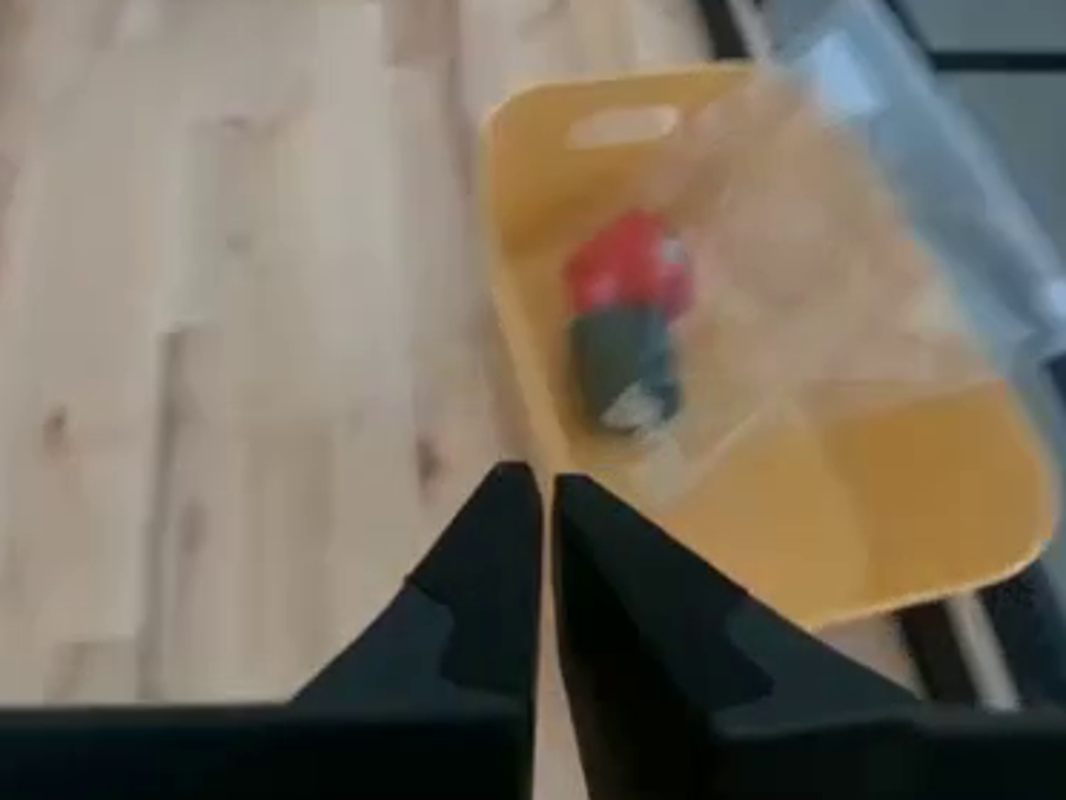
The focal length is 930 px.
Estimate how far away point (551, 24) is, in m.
0.655
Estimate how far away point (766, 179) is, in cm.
44.3
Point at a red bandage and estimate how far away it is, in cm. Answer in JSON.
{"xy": [628, 262], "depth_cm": 46.6}
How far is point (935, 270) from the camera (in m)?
0.392
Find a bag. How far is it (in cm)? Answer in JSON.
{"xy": [843, 190], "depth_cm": 42.2}
